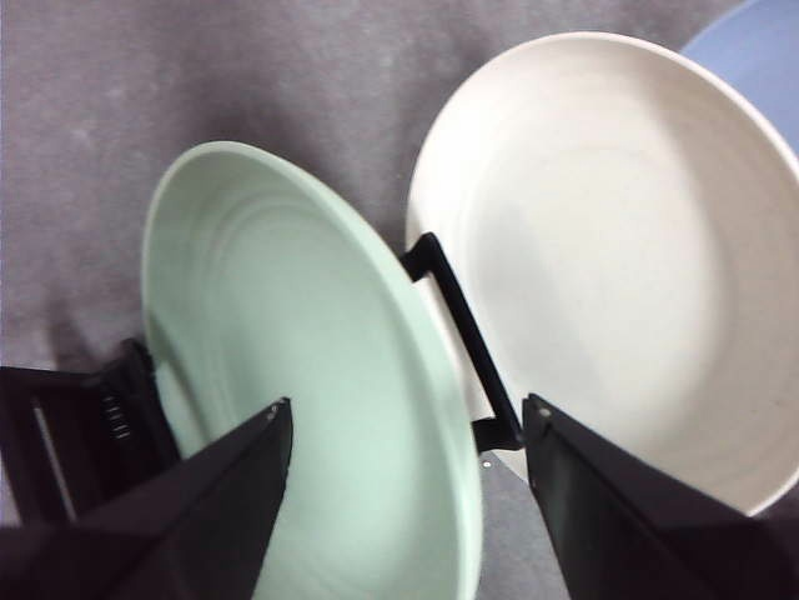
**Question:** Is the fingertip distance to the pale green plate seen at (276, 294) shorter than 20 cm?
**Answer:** Yes

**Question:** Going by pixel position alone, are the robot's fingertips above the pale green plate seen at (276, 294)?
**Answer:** No

